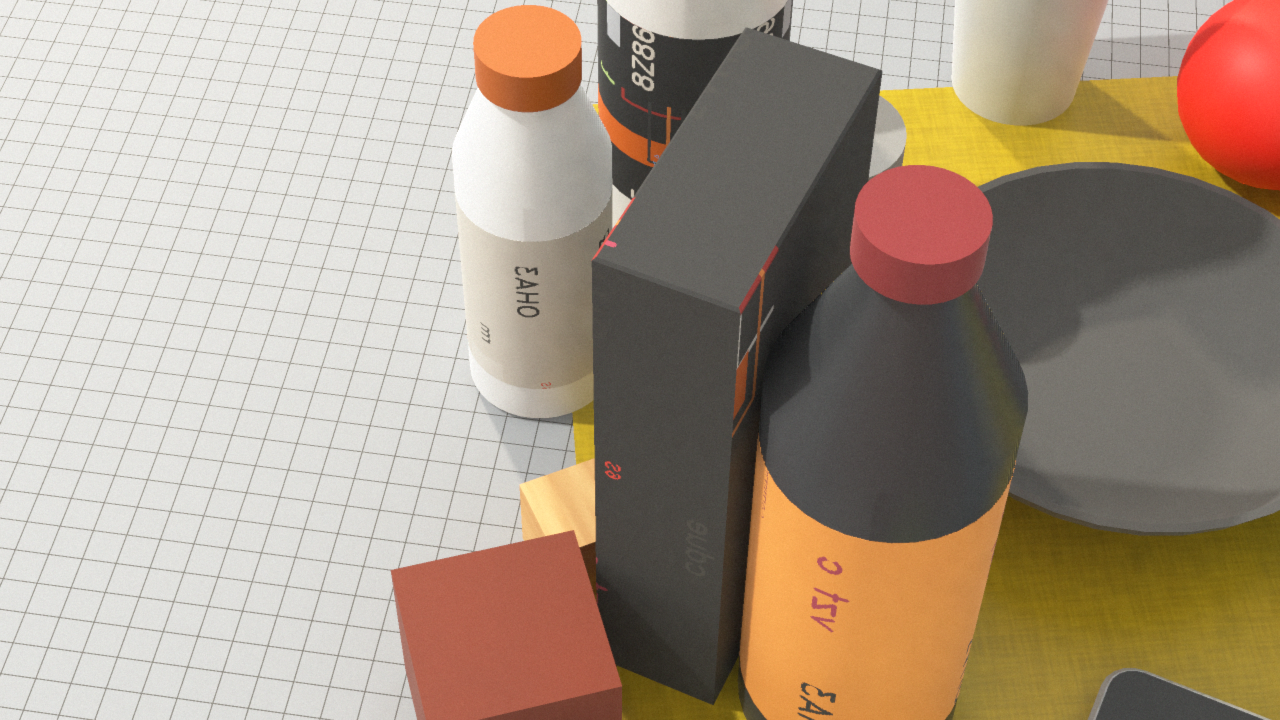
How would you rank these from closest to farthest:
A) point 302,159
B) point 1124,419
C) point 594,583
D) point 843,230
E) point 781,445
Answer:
point 781,445
point 843,230
point 594,583
point 1124,419
point 302,159

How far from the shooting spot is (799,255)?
506 millimetres

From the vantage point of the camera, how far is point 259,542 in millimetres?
641

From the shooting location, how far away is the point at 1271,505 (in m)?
0.607

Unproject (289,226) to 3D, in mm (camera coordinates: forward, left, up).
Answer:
(726, 122, 46)

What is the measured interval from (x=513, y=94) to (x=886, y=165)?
124mm

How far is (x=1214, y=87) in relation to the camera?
0.704 m

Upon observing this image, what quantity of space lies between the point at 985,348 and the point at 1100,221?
0.787 feet

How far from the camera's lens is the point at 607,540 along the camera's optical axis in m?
0.564

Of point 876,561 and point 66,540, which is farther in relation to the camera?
point 66,540

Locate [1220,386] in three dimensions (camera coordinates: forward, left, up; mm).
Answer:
(676, -188, -9)

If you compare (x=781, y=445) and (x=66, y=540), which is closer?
(x=781, y=445)

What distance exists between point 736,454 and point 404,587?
10.8cm

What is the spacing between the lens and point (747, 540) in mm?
566

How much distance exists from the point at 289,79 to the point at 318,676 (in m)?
0.257

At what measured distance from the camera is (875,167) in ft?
2.067

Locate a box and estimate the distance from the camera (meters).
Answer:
[710,339], 0.481 meters

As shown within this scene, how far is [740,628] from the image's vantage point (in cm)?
60.1
